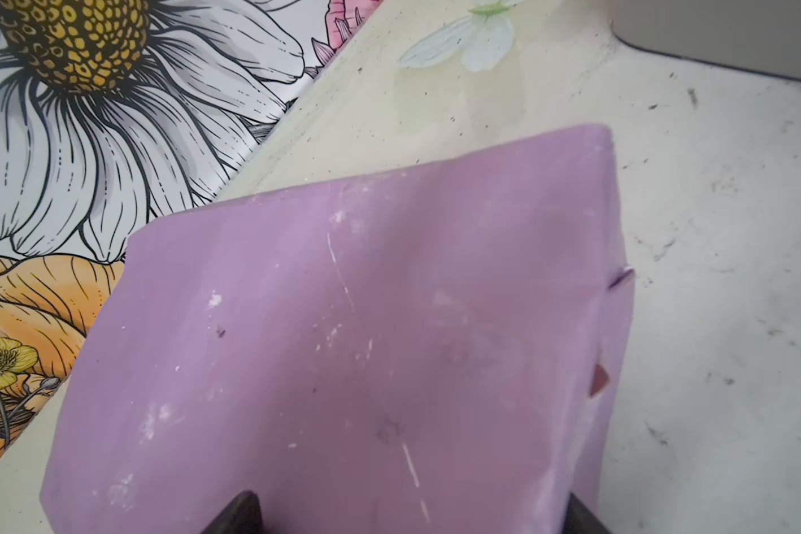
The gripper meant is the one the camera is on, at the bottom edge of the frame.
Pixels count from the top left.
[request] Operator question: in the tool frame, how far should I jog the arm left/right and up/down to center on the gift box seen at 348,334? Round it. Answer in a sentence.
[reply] You'd move 2cm left and 3cm up.
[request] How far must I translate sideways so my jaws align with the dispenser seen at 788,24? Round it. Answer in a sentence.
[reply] My estimate is 14cm right.
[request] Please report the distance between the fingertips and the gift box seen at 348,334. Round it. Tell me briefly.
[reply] Roughly 5cm.
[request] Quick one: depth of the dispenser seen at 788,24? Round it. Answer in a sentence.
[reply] I'd say 13cm.
